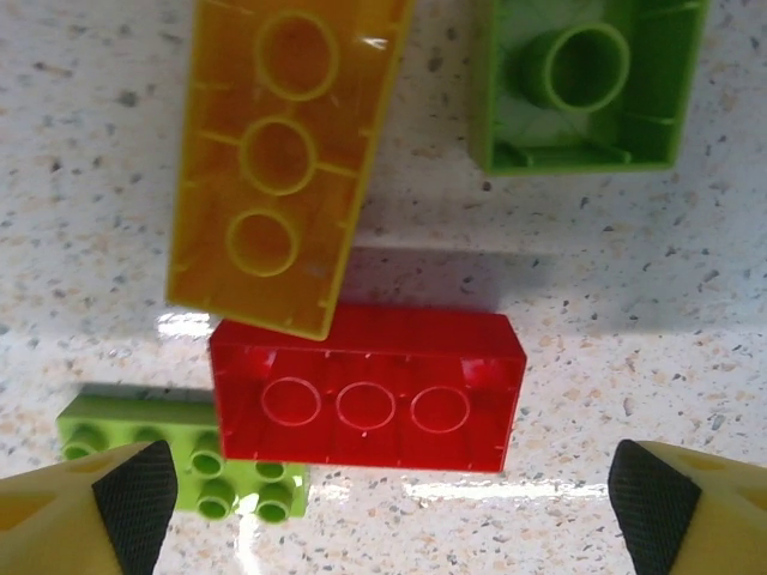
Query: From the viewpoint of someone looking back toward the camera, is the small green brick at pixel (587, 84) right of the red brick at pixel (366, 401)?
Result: no
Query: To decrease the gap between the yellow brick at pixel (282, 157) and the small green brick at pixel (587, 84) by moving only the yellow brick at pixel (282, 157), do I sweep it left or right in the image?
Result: right
